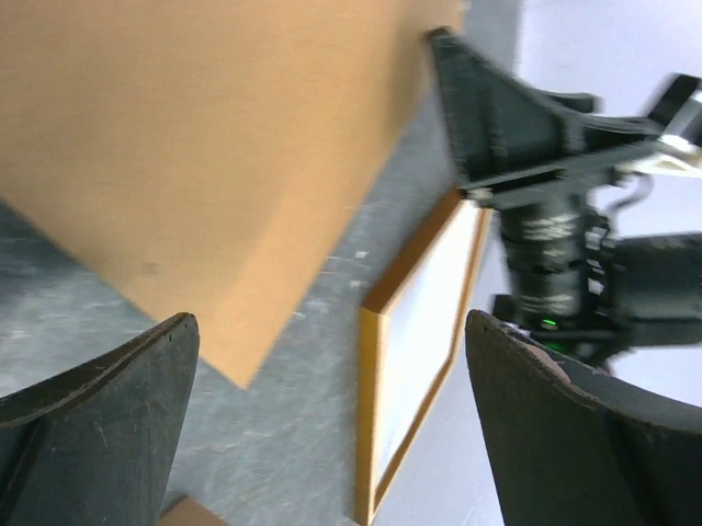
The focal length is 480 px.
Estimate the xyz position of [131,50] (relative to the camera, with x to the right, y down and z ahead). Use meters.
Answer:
(-0.062, -0.060, 0.131)

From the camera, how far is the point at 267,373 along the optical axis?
0.273 meters

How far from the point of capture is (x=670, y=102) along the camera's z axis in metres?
0.286

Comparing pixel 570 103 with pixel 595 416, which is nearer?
pixel 595 416

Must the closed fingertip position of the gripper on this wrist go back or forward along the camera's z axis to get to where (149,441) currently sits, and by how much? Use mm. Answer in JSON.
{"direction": "back", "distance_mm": 41}

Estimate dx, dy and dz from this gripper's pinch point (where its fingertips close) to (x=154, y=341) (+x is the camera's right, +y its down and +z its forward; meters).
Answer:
(-0.041, 0.000, -0.035)

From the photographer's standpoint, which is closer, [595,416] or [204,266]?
[595,416]

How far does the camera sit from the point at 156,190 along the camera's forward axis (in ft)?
0.512

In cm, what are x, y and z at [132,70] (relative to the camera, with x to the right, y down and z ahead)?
(-6.3, -5.5, 13.4)

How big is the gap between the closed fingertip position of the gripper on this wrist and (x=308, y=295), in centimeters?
14.0

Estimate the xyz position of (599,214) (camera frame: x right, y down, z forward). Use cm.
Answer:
(15.8, -3.1, 30.5)

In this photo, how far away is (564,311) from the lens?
31.4 centimetres

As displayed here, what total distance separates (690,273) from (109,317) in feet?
1.002

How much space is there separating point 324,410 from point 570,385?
1.042ft

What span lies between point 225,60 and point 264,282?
0.108m

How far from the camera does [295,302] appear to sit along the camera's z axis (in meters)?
0.271

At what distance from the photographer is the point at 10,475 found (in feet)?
0.202

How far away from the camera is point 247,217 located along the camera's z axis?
205 millimetres

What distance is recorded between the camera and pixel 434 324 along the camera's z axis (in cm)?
65.0

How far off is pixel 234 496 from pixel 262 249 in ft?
0.556

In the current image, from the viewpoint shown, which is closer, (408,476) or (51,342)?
(51,342)

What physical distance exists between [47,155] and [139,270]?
52mm

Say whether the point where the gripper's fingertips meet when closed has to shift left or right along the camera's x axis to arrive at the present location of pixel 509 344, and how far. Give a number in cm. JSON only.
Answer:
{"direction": "right", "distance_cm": 4.4}

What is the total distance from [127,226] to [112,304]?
0.091 ft

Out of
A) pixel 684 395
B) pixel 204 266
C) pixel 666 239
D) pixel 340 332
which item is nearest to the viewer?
pixel 204 266

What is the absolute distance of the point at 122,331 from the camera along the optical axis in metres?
0.164

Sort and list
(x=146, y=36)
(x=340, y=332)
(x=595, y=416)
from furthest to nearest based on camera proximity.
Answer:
(x=340, y=332)
(x=146, y=36)
(x=595, y=416)
